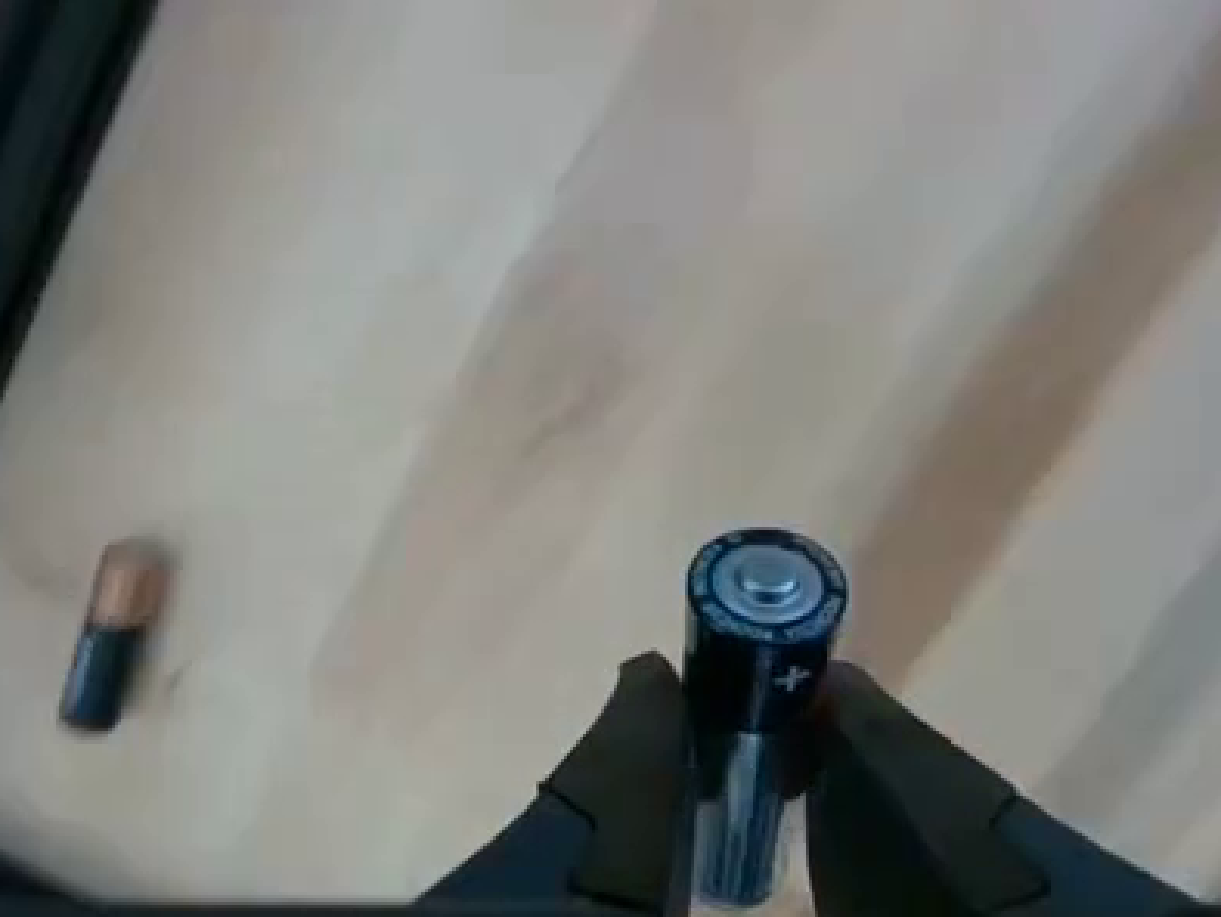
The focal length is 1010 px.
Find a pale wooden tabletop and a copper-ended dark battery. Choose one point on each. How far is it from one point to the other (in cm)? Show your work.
Pale wooden tabletop: pixel (1061, 345), depth: about 23.0 cm
Copper-ended dark battery: pixel (113, 630), depth: about 26.0 cm
Gap in the image plane: about 24.4 cm
Depth gap = 26.0 - 23.0 = 3.0 cm
Distance = sqrt(gap in the image plane^2 + depth gap^2) = sqrt(24.4^2 + 3.0^2) = 24.6 cm
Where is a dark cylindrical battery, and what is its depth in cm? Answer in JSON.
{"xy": [754, 664], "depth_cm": 8.7}
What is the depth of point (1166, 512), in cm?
23.8
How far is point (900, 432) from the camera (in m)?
0.238
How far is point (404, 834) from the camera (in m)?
0.274
